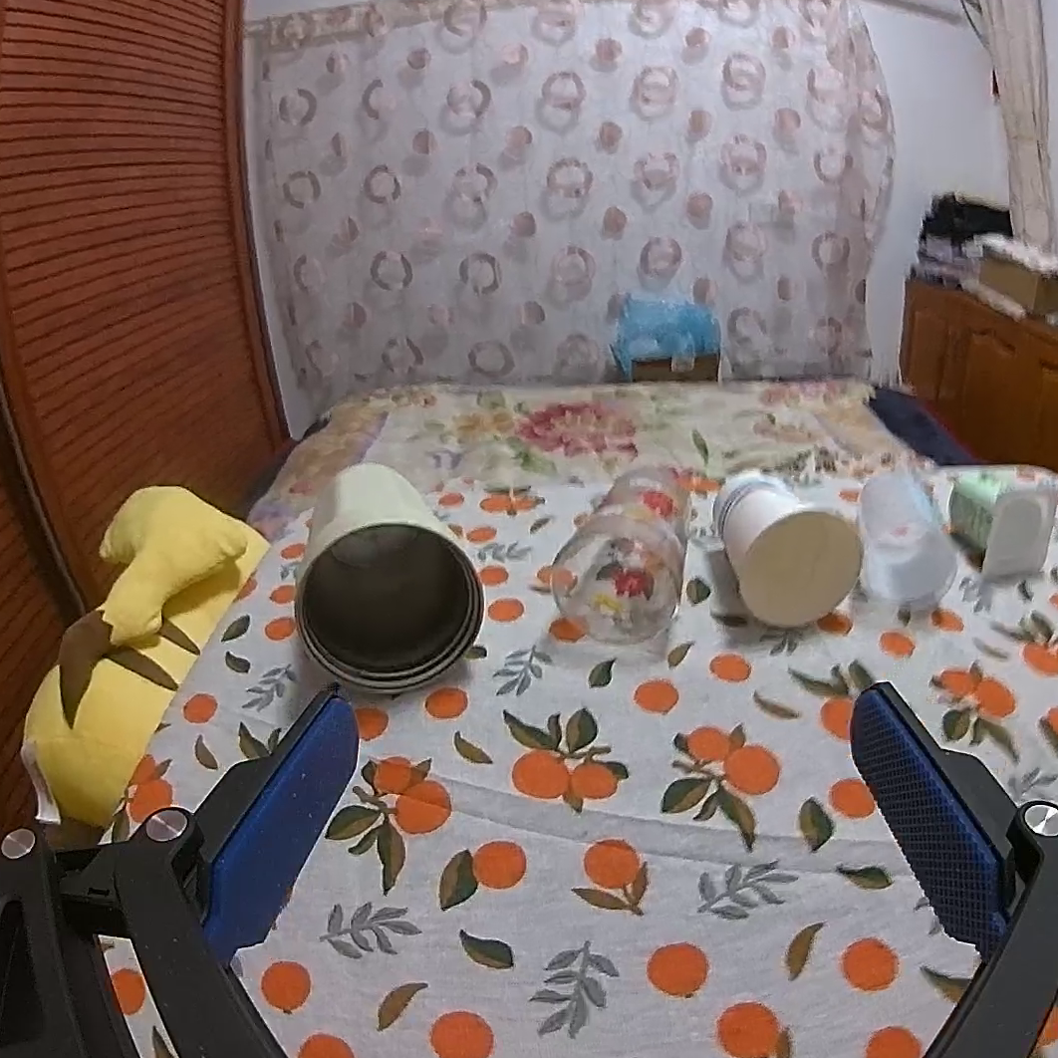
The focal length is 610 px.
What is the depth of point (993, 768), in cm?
22.2
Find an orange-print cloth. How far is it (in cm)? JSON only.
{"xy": [604, 889], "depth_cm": 19.5}
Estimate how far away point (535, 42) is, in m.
1.612
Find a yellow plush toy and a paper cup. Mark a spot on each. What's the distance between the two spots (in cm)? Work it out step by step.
Yellow plush toy: pixel (188, 556), depth ≈ 49.0 cm
Paper cup: pixel (792, 551), depth ≈ 30.3 cm
Difference in the image plane ≈ 49.7 cm
Depth difference = 49.0 − 30.3 = 18.7 cm
Straight-line distance = √(difference in the image plane² + depth difference²) = √(49.7² + 18.7²) = 53.1 cm
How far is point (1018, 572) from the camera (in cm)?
34.5
